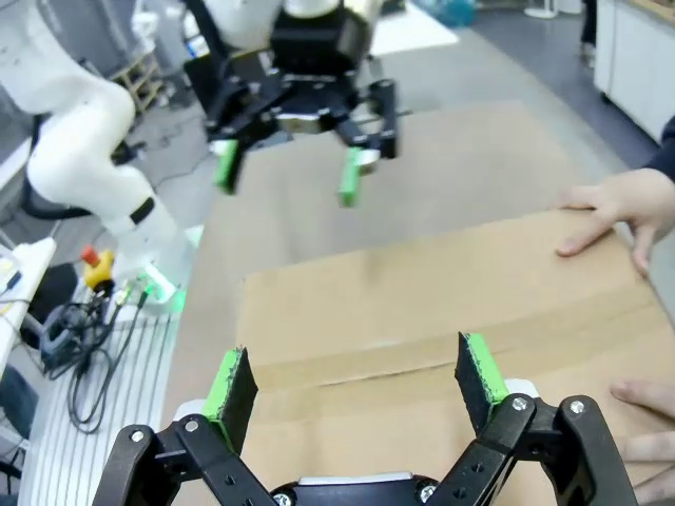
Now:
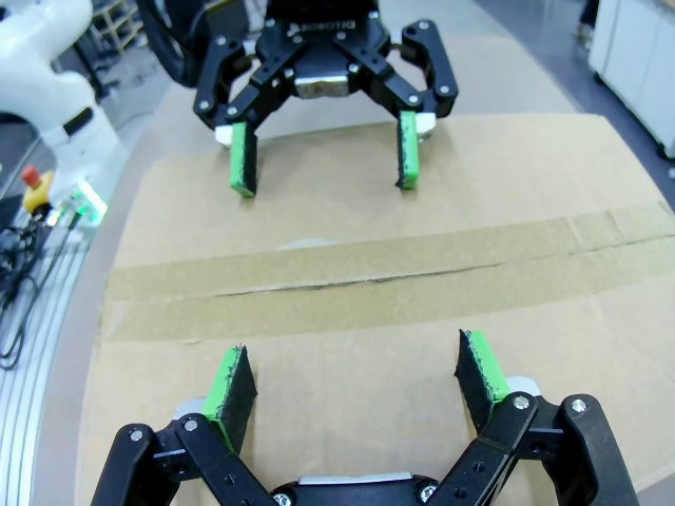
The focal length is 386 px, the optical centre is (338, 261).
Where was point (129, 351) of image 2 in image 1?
[266, 427]
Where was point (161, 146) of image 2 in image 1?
[226, 235]
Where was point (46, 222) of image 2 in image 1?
[112, 299]
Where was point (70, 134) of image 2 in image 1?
[136, 223]
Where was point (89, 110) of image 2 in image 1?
[150, 199]
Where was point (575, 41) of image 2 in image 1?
[579, 62]
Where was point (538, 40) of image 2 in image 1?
[544, 66]
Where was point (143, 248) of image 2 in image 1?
[260, 348]
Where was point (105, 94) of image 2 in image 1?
[134, 156]
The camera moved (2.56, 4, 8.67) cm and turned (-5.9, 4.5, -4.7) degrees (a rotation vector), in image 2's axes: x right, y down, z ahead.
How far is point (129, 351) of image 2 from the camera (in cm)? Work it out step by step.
In image 1: (266, 427)
Lens distortion: too large to triangulate
Depth by eye ~ 16.8 cm
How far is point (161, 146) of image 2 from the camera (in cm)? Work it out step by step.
In image 1: (226, 235)
Lens distortion: too large to triangulate
Depth by eye ~ 45.7 cm
